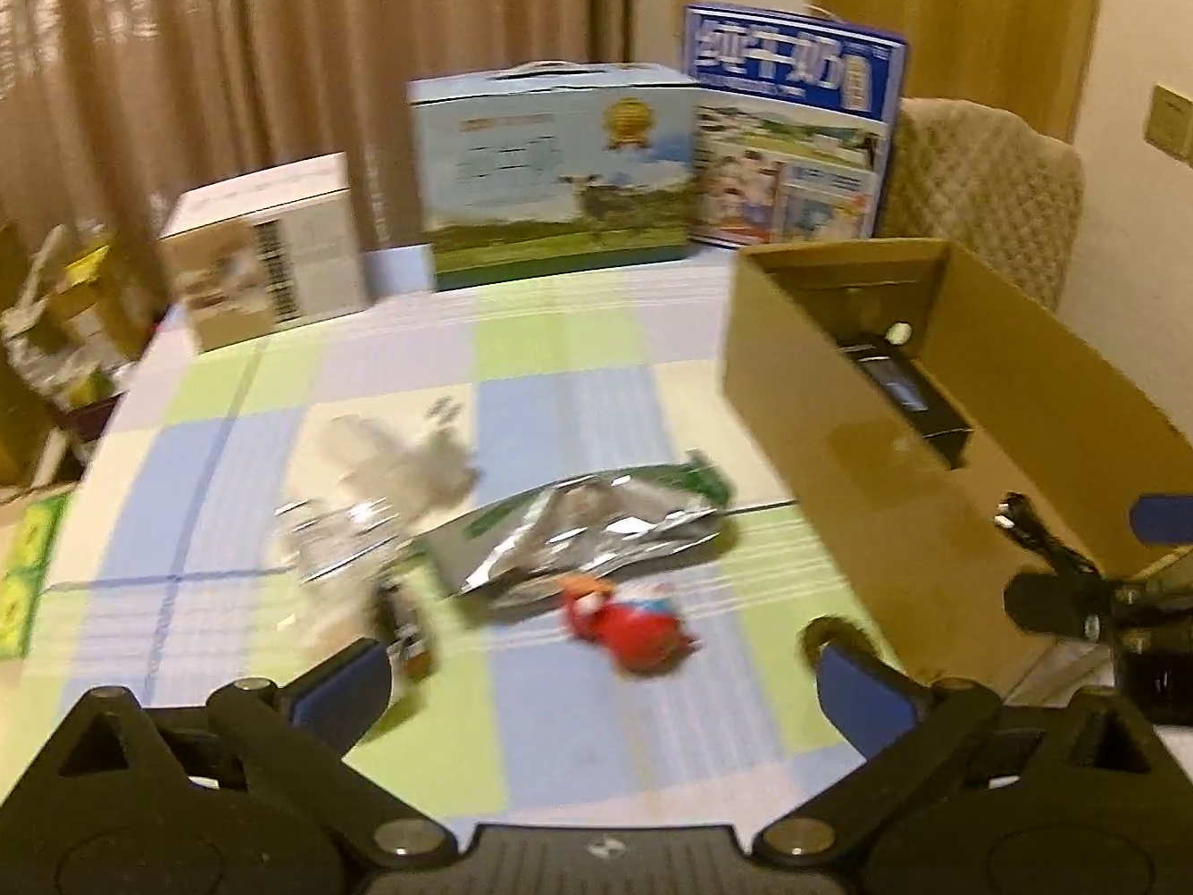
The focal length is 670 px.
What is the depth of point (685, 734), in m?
0.33
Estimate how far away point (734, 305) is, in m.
0.46
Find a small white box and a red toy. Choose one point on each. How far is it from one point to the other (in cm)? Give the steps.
Small white box: pixel (262, 249), depth ≈ 52.6 cm
Red toy: pixel (639, 628), depth ≈ 33.2 cm
Offset in the image plane ≈ 43.8 cm
Depth offset = 52.6 - 33.2 = 19.4 cm
Distance = √(offset in the image plane² + depth offset²) = √(43.8² + 19.4²) = 47.9 cm
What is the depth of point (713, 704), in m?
0.34
